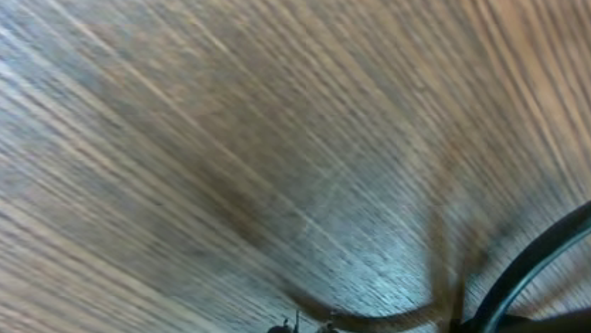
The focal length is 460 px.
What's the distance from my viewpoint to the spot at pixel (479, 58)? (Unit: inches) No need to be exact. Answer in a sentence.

The depth of the spot at pixel (479, 58) is 4 in.

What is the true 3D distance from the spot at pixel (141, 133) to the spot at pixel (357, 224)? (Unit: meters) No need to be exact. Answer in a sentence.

Measured point to point, the spot at pixel (141, 133) and the spot at pixel (357, 224) are 0.05 m apart.

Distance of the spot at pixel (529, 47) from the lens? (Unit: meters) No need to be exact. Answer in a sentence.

The spot at pixel (529, 47) lies at roughly 0.11 m from the camera.

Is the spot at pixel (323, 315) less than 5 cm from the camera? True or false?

False

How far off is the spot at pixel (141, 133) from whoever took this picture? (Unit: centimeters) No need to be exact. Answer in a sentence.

From the viewpoint of this photo, the spot at pixel (141, 133) is 9 cm away.

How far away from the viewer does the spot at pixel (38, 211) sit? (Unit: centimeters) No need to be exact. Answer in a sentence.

The spot at pixel (38, 211) is at a depth of 9 cm.

